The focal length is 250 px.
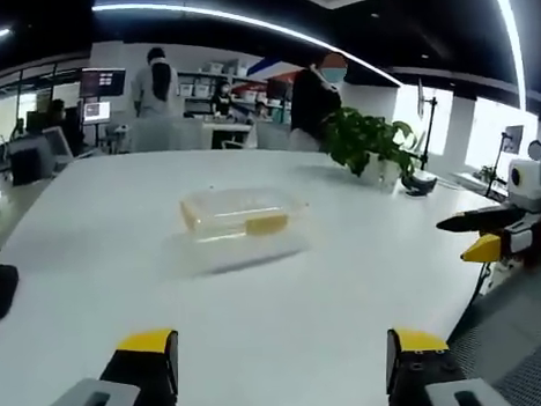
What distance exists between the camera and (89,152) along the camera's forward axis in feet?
6.658

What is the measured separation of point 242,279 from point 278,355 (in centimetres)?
12.3

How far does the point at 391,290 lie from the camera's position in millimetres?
301

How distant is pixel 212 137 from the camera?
3043 millimetres

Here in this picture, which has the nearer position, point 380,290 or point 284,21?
point 380,290

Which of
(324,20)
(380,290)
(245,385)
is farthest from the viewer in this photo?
(324,20)

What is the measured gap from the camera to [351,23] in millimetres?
3275

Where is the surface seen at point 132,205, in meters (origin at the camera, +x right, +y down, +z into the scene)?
(-0.305, 0.001, 0.479)

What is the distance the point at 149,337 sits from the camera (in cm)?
9.0

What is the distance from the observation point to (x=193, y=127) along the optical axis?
1.480 m

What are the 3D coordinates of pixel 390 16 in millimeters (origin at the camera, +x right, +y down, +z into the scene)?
(1774, -2996, 2677)

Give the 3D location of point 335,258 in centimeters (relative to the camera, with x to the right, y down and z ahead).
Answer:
(10.3, 8.8, 37.4)

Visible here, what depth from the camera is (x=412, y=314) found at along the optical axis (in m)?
0.255

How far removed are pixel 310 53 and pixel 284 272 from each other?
20.015 feet

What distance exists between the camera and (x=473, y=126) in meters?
3.953

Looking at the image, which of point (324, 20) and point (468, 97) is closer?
point (324, 20)

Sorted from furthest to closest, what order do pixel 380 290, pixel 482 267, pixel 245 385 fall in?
pixel 482 267, pixel 380 290, pixel 245 385

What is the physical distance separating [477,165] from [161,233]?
6.024 metres

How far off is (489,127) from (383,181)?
5.458 meters

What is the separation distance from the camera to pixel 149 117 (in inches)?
82.67

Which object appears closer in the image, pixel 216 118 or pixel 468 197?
pixel 468 197

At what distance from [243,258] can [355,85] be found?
710.1cm

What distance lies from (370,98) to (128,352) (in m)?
7.060
